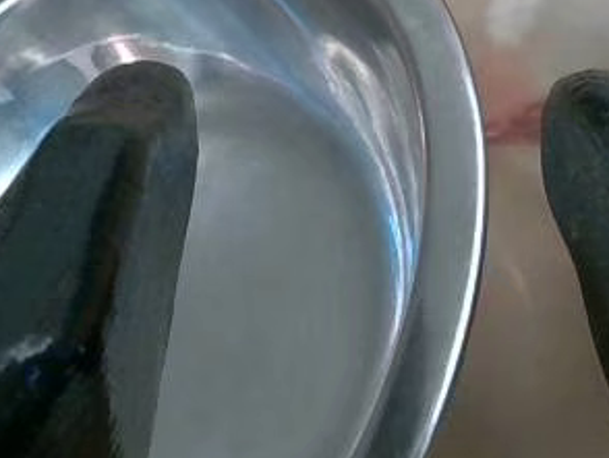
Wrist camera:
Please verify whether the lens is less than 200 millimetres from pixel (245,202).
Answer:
yep
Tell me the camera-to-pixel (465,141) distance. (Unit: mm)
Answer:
about 107 millimetres
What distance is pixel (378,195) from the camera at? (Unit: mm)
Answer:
about 156 millimetres
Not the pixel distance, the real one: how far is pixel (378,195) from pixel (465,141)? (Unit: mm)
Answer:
about 49 millimetres
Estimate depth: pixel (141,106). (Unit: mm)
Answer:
about 83 millimetres
